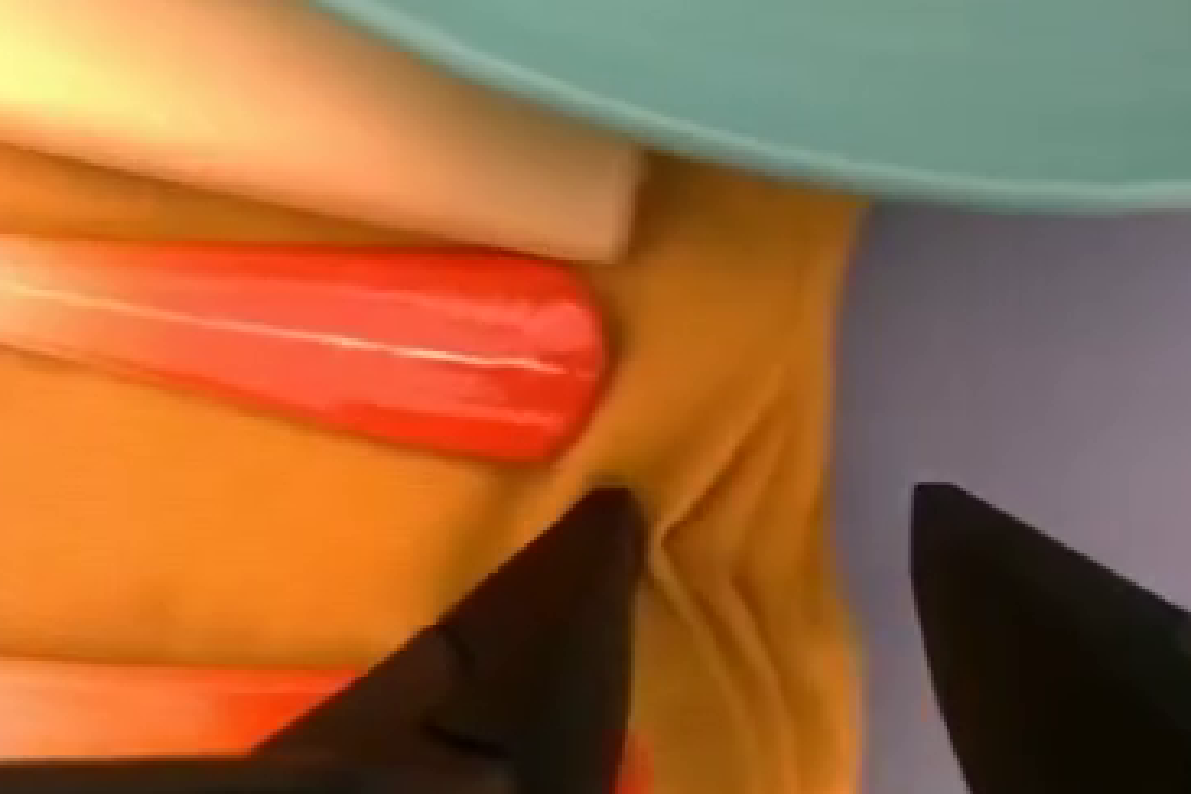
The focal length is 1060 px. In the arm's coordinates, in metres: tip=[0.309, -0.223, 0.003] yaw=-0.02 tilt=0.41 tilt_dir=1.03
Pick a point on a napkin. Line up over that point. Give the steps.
Napkin: at (720, 392)
Spot straight below the gripper: (760, 520)
Gap right in the image ≈ -0.005 m
Gap up in the image ≈ 0.013 m
Image right, in the arm's axes = (cos(yaw), sin(yaw)) = (cos(-0.02), sin(-0.02)) = (1.000, -0.020)
Image up, in the arm's axes = (-sin(yaw), cos(yaw)) = (0.020, 1.000)
Move = gap right × image right + gap up × image up = -0.005 × (1.000, -0.020) + 0.013 × (0.020, 1.000) = (-0.005, 0.013) m
New position = tip + move = (0.309, -0.223) + (-0.005, 0.013) = (0.304, -0.210) m
Distance to move = √((-0.005)² + 0.013²) = 0.014 m
Lined up already (within 0.02 m)? 0.014 < 0.02, so yes
